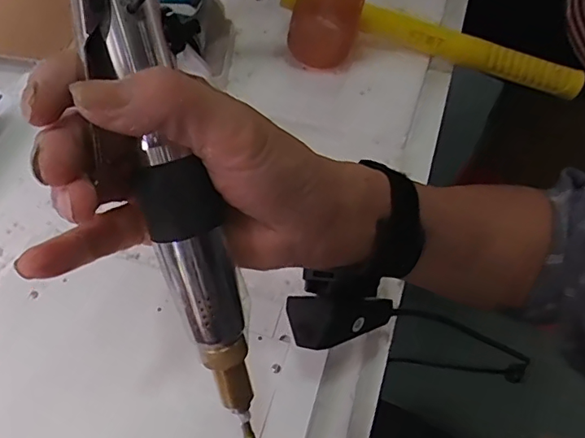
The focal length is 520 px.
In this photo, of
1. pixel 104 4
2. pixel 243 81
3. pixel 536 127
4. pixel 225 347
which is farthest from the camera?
pixel 536 127

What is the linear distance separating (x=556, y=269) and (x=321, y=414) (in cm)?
18.6

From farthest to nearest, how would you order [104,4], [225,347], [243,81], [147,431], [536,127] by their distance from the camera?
[536,127]
[243,81]
[147,431]
[225,347]
[104,4]

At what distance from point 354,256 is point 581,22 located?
24.06 inches

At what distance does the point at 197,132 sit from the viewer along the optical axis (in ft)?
0.649

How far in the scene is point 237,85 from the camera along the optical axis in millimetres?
536

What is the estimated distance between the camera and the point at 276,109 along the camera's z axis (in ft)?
1.710

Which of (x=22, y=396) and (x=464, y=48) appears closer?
(x=22, y=396)

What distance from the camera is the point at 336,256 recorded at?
0.278 metres

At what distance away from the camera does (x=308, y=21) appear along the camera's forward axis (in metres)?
0.494

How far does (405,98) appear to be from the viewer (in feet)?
1.762

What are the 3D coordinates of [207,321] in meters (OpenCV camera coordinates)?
(-0.039, 0.047, 0.234)

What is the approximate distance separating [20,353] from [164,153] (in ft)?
0.827

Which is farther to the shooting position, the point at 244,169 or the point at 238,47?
the point at 238,47

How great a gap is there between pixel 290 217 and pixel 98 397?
0.704ft

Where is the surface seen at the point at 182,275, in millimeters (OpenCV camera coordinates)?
(-49, 25, 227)

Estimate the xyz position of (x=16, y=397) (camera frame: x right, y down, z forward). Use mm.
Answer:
(-197, 127, 353)

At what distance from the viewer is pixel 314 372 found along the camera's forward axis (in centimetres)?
35.1

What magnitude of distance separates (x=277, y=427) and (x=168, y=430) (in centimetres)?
7.4

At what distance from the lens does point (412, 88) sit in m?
0.545

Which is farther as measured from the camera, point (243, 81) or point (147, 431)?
point (243, 81)

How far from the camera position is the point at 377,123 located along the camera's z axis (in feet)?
1.701

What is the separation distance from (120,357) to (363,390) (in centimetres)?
17.9
